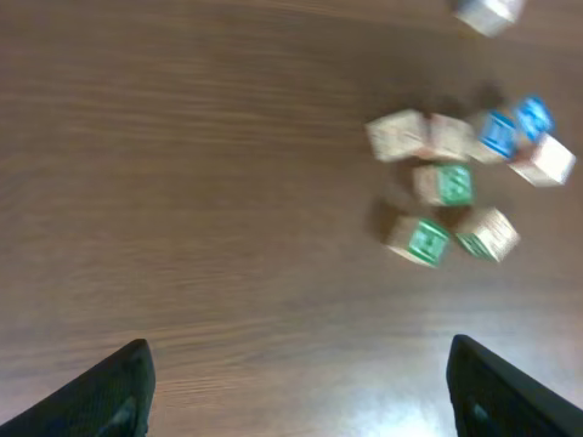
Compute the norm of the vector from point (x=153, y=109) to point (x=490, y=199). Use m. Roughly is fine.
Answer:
0.30 m
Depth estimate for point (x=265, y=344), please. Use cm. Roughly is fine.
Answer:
31 cm
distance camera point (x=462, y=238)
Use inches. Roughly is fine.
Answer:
13 in
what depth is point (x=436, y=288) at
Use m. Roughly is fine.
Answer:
0.34 m
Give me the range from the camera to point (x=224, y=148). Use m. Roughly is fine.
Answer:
0.30 m
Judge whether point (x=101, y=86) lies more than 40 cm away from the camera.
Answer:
no
